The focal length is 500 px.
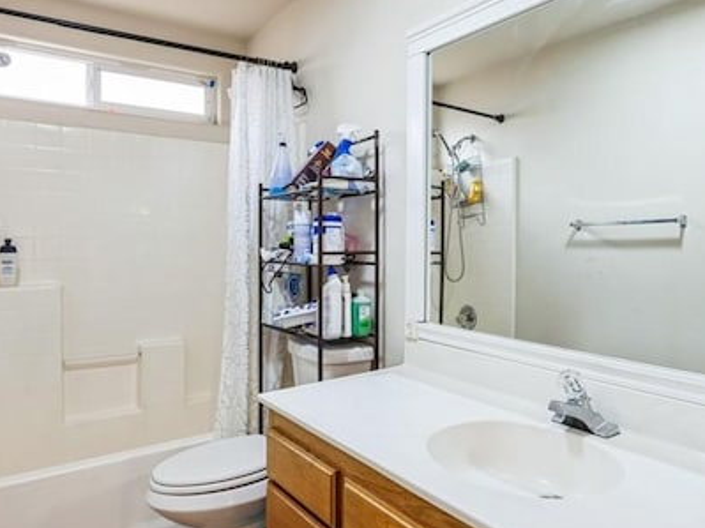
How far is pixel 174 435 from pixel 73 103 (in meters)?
1.81

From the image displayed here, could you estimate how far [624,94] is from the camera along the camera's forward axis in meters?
1.33

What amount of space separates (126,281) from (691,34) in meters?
2.68

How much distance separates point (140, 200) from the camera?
280 cm

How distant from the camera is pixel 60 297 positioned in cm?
261

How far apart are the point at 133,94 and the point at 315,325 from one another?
179cm

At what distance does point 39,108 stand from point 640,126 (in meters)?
2.68

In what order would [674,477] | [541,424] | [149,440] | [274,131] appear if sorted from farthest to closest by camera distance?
[149,440], [274,131], [541,424], [674,477]

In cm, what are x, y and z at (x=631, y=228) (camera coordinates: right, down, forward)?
(78, -10, 129)

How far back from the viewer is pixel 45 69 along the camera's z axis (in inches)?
106

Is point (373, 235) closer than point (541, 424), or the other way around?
point (541, 424)

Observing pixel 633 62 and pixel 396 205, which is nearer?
pixel 633 62

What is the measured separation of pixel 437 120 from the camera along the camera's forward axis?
1659 millimetres

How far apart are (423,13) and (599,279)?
1060 mm

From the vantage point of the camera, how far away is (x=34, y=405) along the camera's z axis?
2571mm

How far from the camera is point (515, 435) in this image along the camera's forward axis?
118 cm

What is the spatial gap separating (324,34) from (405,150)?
0.84 metres

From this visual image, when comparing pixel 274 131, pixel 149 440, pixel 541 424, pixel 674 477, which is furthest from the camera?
pixel 149 440

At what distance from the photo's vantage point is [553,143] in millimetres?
1471

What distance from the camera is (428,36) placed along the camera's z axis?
1.60 meters

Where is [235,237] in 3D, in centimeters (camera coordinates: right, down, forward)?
(-50, -12, 229)

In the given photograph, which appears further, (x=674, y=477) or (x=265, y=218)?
(x=265, y=218)

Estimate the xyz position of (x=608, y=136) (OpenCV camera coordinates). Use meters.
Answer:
(0.75, -0.37, 1.35)
